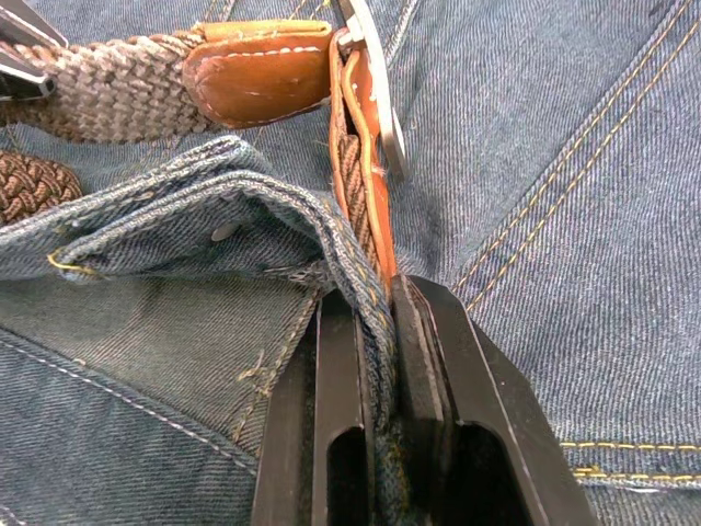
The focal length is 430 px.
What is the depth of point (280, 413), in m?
0.061
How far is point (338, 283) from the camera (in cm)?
7.1
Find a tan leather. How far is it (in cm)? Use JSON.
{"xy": [259, 73], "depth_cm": 9.6}
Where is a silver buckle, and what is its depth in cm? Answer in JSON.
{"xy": [395, 158], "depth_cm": 10.2}
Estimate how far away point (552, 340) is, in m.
0.091
